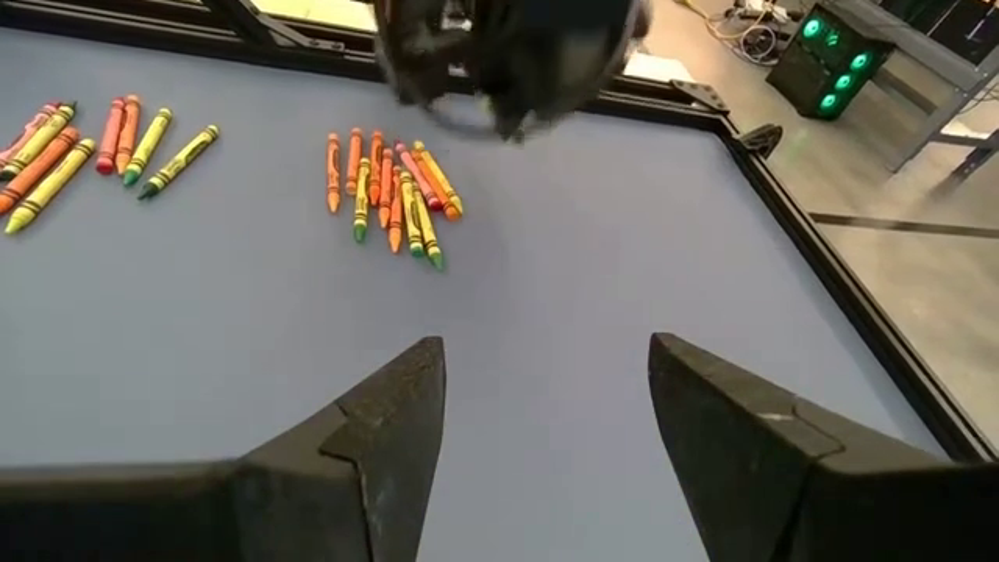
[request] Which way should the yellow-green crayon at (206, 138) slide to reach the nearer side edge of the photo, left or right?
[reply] Left.
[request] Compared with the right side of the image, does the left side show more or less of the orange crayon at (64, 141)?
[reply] More.
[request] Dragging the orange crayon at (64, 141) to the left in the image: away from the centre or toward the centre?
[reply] Away from the centre.
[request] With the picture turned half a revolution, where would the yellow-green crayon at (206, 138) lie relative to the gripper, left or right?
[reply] Right.
